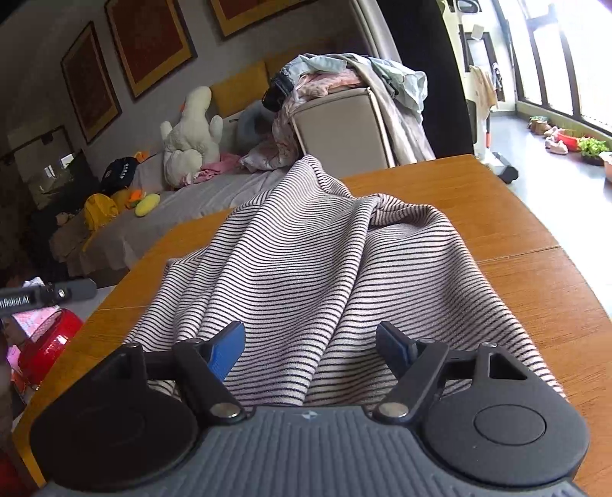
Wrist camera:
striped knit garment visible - Yes
